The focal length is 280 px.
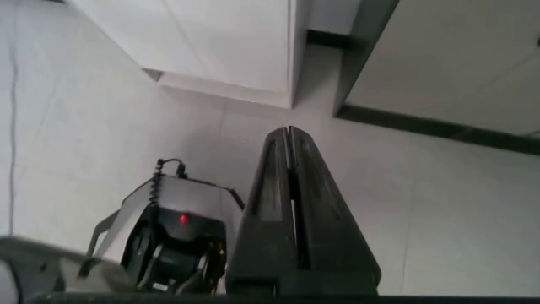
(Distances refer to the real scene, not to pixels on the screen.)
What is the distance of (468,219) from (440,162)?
0.766 feet

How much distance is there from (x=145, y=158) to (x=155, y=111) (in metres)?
0.200

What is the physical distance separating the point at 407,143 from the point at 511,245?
20.26 inches

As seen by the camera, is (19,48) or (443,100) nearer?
(443,100)

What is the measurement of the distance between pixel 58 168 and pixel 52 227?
0.245 meters

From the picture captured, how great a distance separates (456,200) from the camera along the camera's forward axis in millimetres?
1022

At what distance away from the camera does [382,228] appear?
1033mm

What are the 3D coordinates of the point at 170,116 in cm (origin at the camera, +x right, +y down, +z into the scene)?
(-39.6, -14.0, 114.0)

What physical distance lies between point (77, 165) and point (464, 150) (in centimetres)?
155.4

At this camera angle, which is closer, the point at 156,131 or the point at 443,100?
the point at 443,100

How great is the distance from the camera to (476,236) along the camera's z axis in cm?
100.1

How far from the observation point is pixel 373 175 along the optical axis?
105.6 cm

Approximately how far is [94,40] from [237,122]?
2.425 feet

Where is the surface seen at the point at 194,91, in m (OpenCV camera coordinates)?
(-0.298, -0.241, 1.139)

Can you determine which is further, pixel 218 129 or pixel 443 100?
pixel 218 129

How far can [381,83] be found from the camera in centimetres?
76.2

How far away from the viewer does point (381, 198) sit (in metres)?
1.045

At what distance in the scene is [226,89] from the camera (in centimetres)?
110.3

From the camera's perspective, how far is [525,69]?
59.9 cm

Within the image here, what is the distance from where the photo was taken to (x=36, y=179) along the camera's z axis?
3.807ft

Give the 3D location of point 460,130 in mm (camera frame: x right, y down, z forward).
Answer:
(701, -70, 984)
